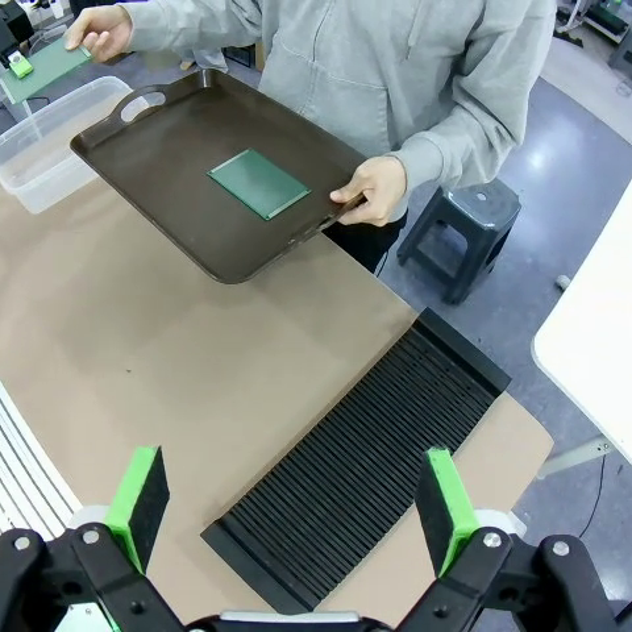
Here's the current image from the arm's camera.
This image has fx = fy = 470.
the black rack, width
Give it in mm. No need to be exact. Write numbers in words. One hundred eighty millimetres.
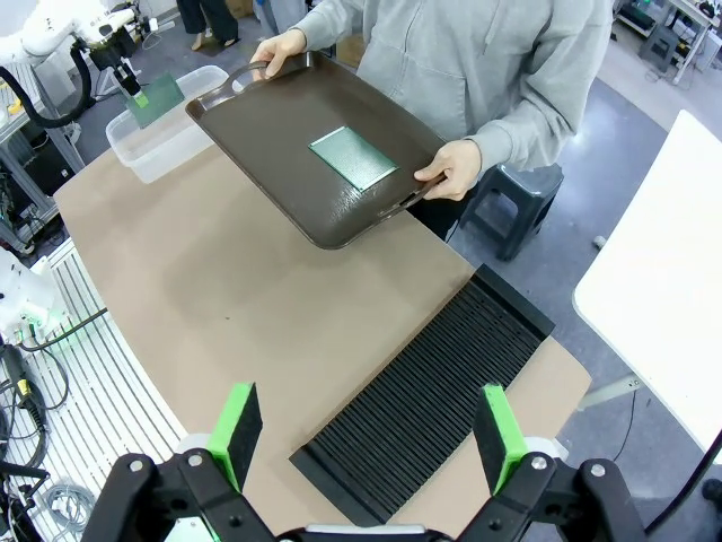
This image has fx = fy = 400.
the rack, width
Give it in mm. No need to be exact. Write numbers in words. One hundred eighty millimetres.
